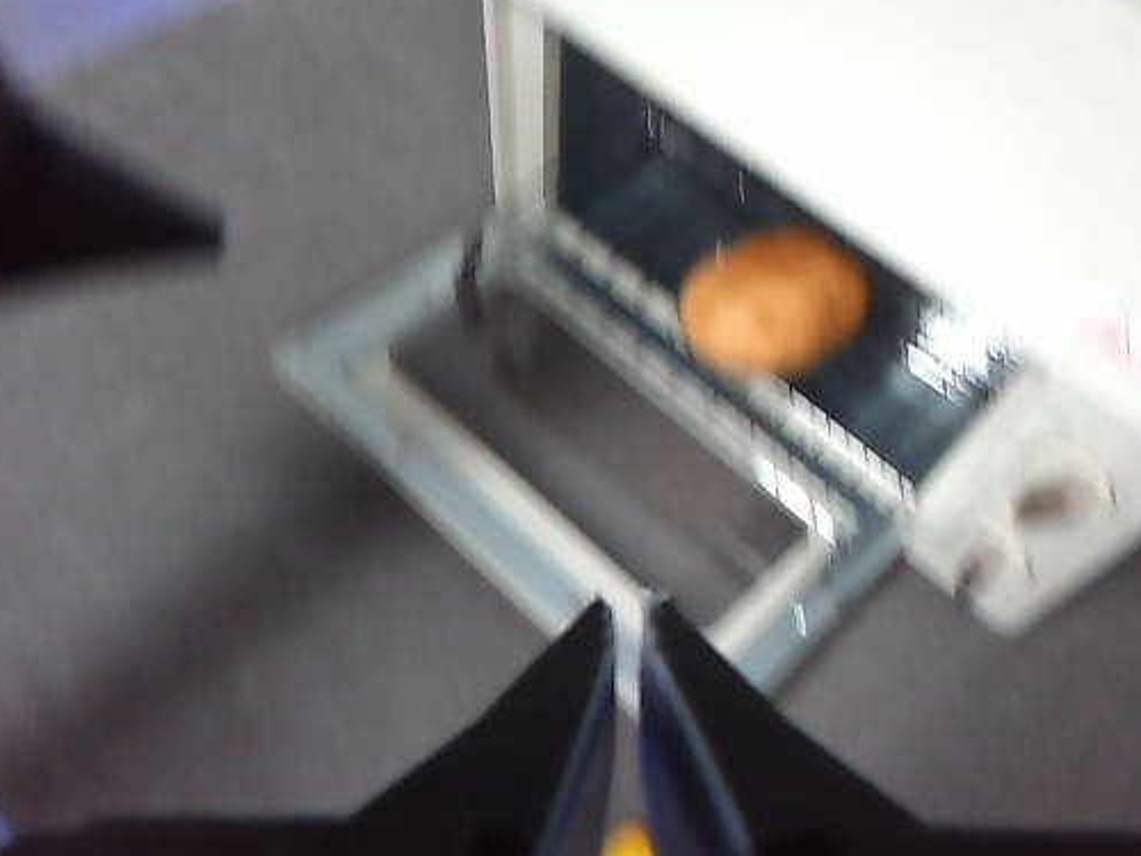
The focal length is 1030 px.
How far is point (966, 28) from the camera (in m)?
0.425
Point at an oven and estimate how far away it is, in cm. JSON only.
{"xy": [968, 154], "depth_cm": 39.1}
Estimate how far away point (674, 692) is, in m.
0.101
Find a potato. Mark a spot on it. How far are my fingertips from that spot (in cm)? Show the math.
Where the fingertips would meet: pixel (640, 622), depth ≈ 13.4 cm
Potato: pixel (772, 297), depth ≈ 50.2 cm
Ahead = object depth − fingertip depth = 50.2 − 13.4 = 36.8 cm
Right of the fingertips ≈ 6.4 cm
Down from the fingertips ≈ -8.8 cm
Straight-line distance = √(ahead² + right² + down²) = √(36.8² + 6.4² + (-8.8)²) = 38.4 cm
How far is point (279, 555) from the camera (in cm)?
51.2
